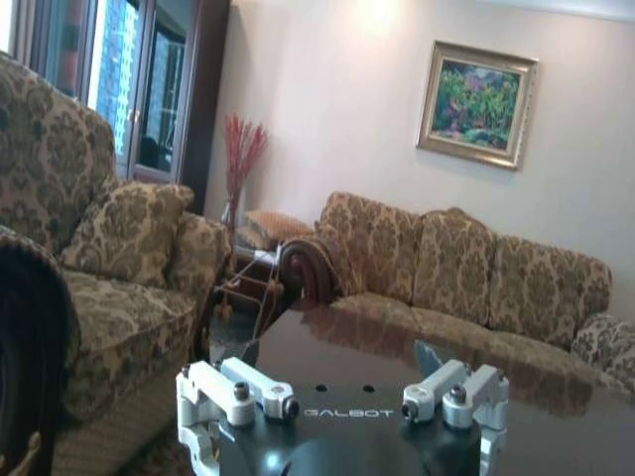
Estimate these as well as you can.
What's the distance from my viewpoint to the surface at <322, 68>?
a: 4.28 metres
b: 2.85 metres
b: 2.85 metres
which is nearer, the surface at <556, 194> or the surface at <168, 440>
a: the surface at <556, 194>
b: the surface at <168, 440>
b: the surface at <168, 440>
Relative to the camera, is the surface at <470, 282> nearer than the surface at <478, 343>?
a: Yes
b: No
b: No
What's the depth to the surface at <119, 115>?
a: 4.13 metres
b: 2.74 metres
b: 2.74 metres
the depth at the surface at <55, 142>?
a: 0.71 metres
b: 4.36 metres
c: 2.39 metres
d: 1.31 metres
d: 1.31 metres
